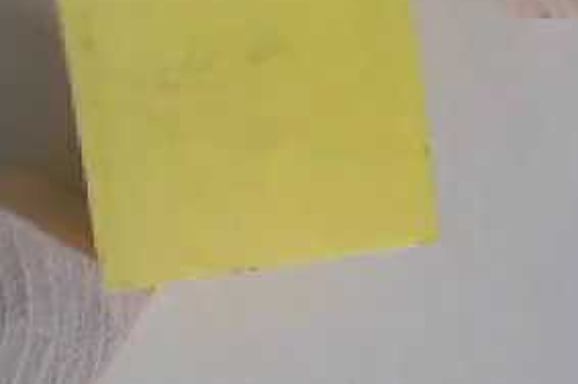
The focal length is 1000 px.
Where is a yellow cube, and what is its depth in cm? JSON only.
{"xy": [246, 60], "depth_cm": 17.2}
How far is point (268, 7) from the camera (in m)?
0.172
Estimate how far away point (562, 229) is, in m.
0.244
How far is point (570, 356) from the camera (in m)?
0.246
